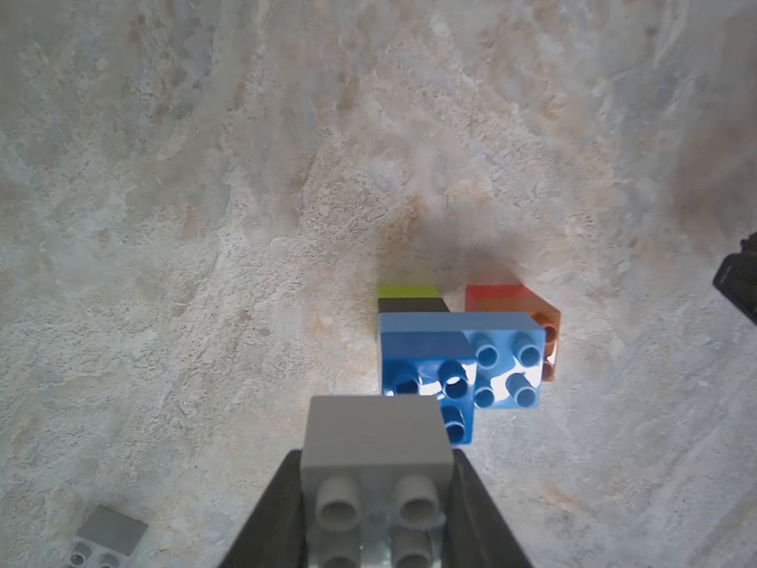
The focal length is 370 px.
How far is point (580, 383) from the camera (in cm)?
20.6
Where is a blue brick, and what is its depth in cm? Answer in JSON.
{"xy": [425, 360], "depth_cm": 13.7}
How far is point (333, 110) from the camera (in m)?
0.173
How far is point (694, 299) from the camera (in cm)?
19.8
